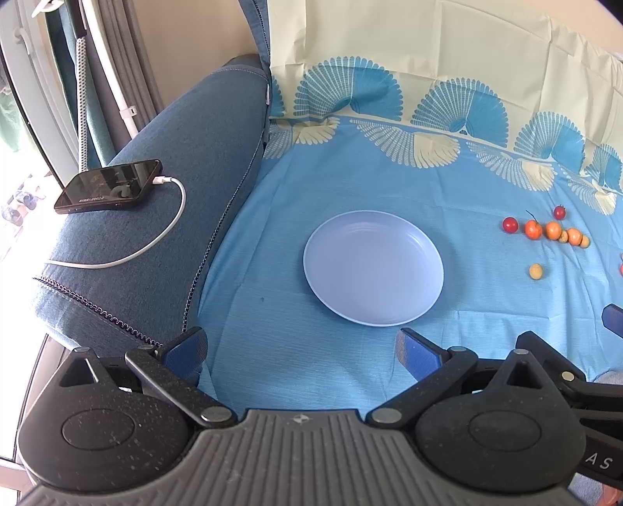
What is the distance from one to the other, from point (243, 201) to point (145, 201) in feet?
0.693

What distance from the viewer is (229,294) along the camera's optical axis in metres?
0.383

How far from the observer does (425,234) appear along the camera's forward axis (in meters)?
0.404

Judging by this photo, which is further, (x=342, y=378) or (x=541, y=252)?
(x=541, y=252)

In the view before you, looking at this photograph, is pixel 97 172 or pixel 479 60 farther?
pixel 479 60

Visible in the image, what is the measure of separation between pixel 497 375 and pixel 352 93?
0.644 meters

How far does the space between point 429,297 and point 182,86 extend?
0.966m

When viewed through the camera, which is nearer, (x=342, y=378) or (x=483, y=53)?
(x=342, y=378)

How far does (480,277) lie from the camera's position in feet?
1.248

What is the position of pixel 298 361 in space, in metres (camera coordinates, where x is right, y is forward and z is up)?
(-0.006, 0.326, -0.117)

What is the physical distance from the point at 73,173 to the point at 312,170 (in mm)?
863

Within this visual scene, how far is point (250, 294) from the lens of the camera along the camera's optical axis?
1.252 ft

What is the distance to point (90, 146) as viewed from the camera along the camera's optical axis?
1.963ft

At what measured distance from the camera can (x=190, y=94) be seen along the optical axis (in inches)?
18.47

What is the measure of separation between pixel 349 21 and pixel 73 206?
0.616 meters

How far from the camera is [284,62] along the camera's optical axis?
527 mm

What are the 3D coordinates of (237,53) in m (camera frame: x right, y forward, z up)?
(-0.200, 0.693, 0.625)

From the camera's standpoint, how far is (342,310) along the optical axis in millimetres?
354

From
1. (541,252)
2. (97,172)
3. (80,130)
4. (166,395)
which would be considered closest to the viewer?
(166,395)

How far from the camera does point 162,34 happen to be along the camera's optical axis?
626 millimetres

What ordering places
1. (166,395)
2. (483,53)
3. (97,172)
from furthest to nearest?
1. (483,53)
2. (97,172)
3. (166,395)

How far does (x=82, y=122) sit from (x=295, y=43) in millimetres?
526

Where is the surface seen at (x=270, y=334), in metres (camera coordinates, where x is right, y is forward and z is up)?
(-0.040, 0.348, -0.090)
